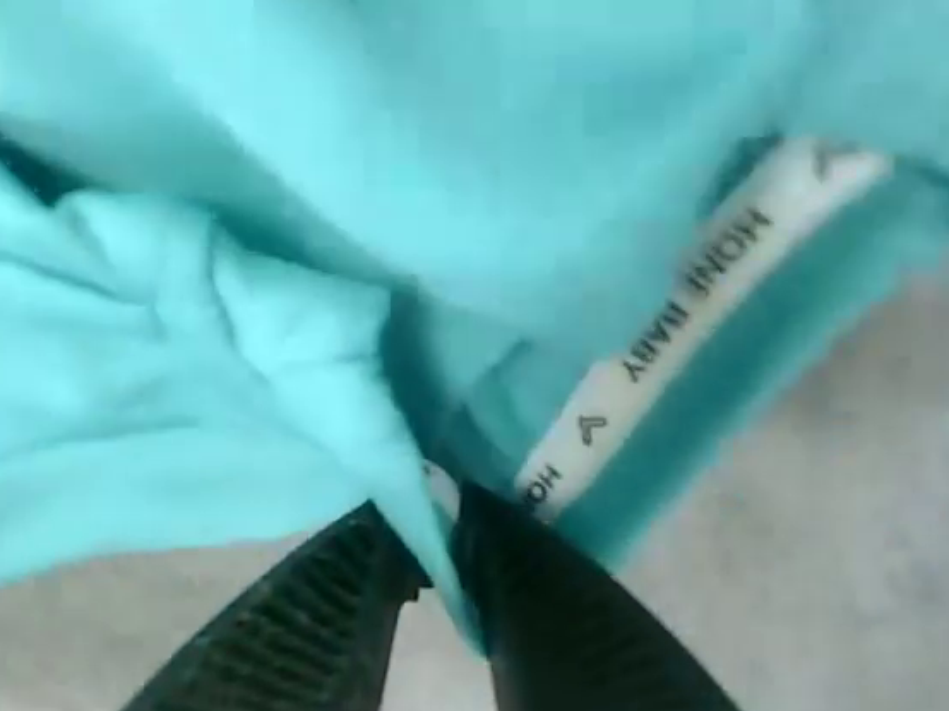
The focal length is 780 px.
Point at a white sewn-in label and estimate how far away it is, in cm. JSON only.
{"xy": [805, 180], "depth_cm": 10.0}
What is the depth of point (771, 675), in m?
0.187
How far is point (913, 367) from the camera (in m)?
0.121
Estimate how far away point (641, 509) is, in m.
0.128
